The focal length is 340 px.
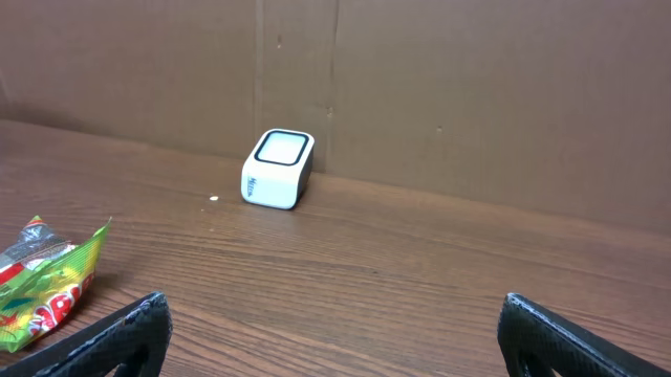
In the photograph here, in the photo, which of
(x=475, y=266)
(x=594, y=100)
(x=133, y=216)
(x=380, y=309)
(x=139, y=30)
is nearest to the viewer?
(x=380, y=309)

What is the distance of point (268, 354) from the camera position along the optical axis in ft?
0.956

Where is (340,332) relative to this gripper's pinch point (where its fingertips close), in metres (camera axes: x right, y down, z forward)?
(0.007, 0.102, 0.225)

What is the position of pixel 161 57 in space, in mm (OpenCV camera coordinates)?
(-334, -255, 661)

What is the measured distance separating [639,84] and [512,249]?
0.308 meters

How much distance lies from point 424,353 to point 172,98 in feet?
2.139

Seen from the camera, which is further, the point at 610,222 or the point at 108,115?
the point at 108,115

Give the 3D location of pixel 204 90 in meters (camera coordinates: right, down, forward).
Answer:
(-0.250, -0.190, 0.666)

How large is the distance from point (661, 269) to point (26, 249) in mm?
767

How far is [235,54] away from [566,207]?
64.8 cm

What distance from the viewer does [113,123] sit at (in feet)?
2.454

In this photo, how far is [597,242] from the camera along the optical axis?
514 mm

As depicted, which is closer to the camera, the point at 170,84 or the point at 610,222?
the point at 610,222

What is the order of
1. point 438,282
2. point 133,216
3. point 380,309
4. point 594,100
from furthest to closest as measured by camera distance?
1. point 594,100
2. point 133,216
3. point 438,282
4. point 380,309

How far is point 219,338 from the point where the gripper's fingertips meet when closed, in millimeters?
251

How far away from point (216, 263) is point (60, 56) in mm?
662

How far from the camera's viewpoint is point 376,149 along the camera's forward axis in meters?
0.626

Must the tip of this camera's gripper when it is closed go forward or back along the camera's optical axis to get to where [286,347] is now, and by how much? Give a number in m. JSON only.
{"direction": "forward", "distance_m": 0.205}

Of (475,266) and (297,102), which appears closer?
(475,266)

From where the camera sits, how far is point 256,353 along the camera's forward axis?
29.1cm

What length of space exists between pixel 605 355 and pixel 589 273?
47.8 cm

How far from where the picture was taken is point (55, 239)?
1.149 ft

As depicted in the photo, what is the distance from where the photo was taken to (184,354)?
28.5 centimetres

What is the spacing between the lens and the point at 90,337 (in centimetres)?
6.7

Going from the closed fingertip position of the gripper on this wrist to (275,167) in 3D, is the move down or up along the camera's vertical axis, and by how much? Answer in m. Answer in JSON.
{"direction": "up", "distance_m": 0.065}

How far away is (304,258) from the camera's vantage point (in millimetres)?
418

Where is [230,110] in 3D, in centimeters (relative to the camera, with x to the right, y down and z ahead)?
(-20.1, -15.1, 66.8)
